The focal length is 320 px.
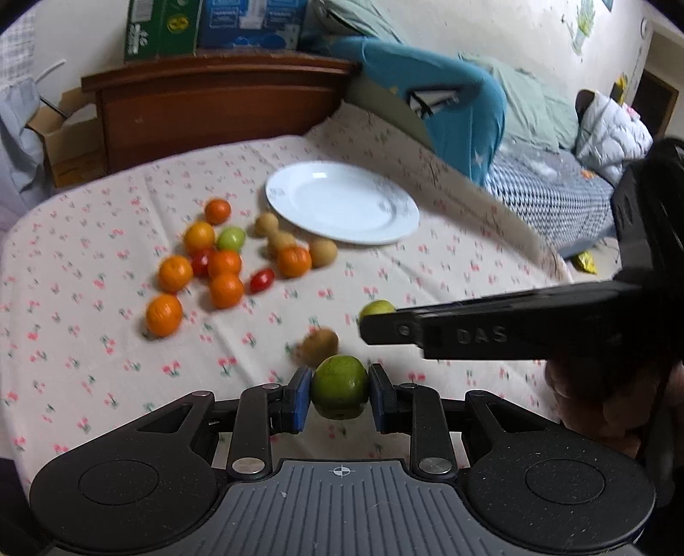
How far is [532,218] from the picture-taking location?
25.46 inches

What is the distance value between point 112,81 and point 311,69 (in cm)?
33.9

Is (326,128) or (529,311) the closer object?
(529,311)

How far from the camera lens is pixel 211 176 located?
406mm

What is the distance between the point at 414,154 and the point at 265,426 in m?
0.476

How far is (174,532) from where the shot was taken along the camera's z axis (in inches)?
1.49

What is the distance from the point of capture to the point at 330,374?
135 millimetres

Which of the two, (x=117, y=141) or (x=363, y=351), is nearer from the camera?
(x=363, y=351)

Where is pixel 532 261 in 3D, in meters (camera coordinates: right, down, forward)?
(0.276, -0.049, 0.405)

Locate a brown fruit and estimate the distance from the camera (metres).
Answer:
[319, 342], 0.236 metres

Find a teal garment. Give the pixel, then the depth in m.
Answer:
(462, 111), 0.369 m

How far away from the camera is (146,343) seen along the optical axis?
0.722 ft

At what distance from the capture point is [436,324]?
128 mm

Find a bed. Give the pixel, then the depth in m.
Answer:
(556, 188), 0.689 m

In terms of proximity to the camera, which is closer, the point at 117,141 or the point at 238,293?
the point at 238,293

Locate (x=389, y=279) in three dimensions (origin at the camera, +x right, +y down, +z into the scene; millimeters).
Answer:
(49, -17, 331)

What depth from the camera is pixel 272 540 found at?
0.132 feet

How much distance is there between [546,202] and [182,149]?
2.656 ft

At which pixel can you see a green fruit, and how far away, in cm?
[340,387], 13.2 cm

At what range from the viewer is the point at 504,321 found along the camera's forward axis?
10.9 centimetres

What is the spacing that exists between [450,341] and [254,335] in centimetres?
17.1
